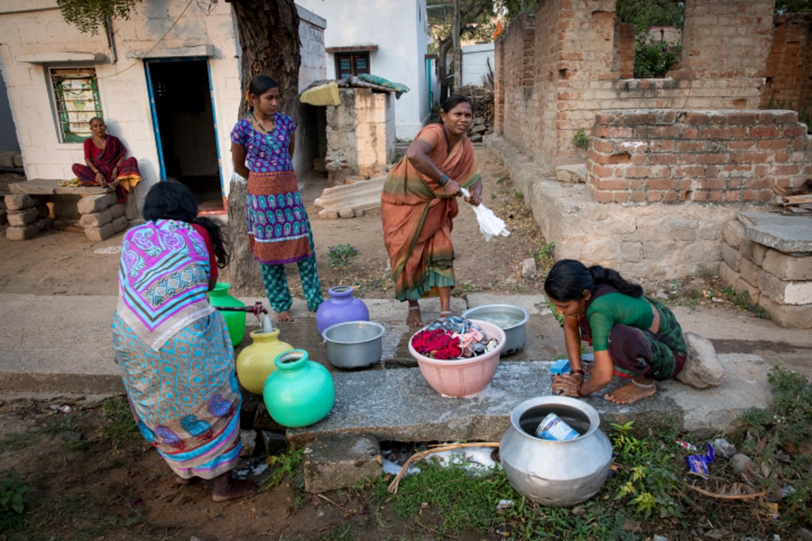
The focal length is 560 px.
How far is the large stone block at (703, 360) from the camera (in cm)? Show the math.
Edge pixels: (698, 334), (698, 388)
Actual span ≈ 27.6 cm
Span in pixels = 388 - 334 = 54 px
Depth = focal length × actual span / span in pixels = 560 × 27.6 / 54 = 286.2 cm
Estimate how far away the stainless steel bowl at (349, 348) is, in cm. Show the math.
Edge pixels: (321, 334), (383, 334)
Actual span ≈ 36.7 cm
Span in pixels = 383 - 321 = 62 px
Depth = focal length × actual span / span in pixels = 560 × 36.7 / 62 = 331.5 cm
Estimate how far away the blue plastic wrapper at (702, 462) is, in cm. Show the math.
Edge pixels: (707, 444), (707, 477)
Actual span ≈ 15.2 cm
Span in pixels = 477 - 444 = 33 px
Depth = focal length × actual span / span in pixels = 560 × 15.2 / 33 = 257.9 cm
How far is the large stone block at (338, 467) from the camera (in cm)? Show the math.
Edge pixels: (303, 464), (382, 464)
Actual span ≈ 36.5 cm
Span in pixels = 382 - 303 = 79 px
Depth = focal length × actual span / span in pixels = 560 × 36.5 / 79 = 258.7 cm
